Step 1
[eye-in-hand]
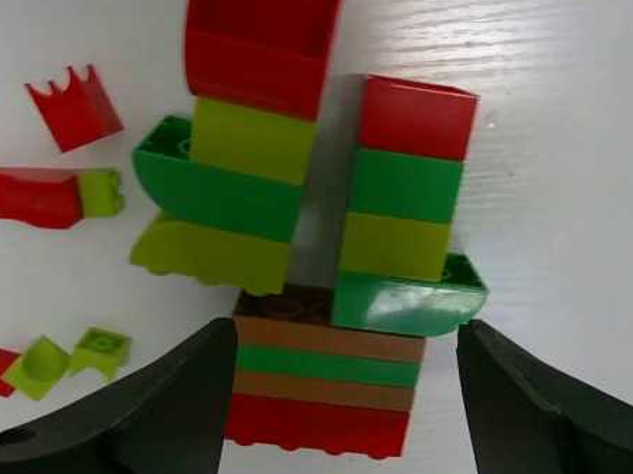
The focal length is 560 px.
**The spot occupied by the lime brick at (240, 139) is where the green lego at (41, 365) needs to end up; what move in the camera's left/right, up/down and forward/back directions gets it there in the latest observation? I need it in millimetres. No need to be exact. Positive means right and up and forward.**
[85, 72, -56]

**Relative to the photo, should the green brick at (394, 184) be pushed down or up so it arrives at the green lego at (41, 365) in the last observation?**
down

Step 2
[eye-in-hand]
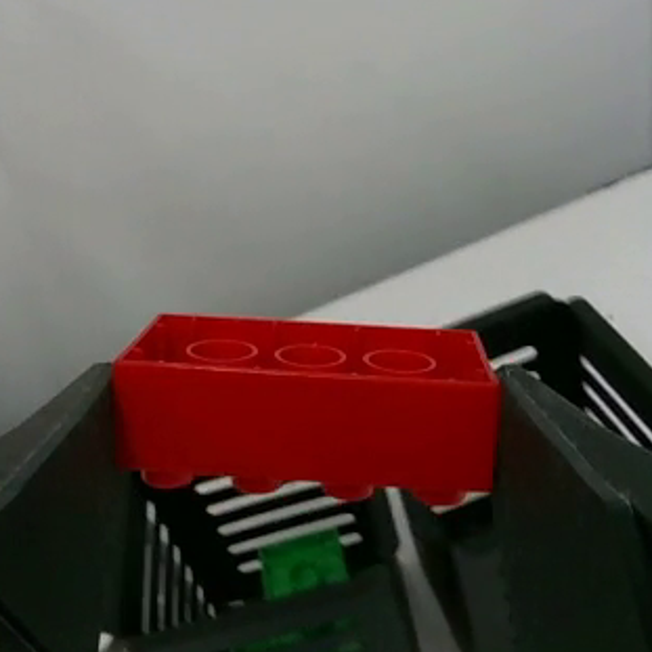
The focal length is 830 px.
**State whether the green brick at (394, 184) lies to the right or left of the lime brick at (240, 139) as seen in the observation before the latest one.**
right

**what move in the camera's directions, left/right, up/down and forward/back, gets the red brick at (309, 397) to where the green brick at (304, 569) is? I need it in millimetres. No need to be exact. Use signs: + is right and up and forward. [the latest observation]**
[-5, -91, 174]

